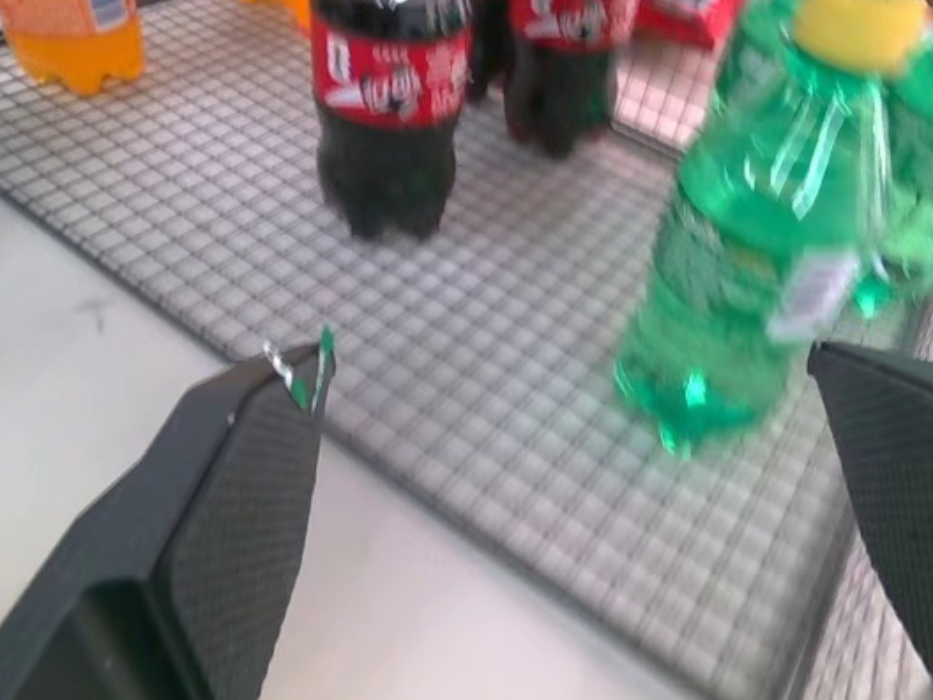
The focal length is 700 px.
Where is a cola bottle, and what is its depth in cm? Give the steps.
Pixel: (389, 6)
Edges: (314, 68), (467, 63)
Apparent size = sqrt((467 - 314)**2 + (68 - 63)**2) = 153 px
Physical size ~ 6.0 cm
Distance from the camera = focal length * physical size / apparent size = 700 * 6.0 / 153 = 27.5 cm
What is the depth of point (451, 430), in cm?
25.8
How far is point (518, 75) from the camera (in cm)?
35.8
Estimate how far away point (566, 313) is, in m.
0.312
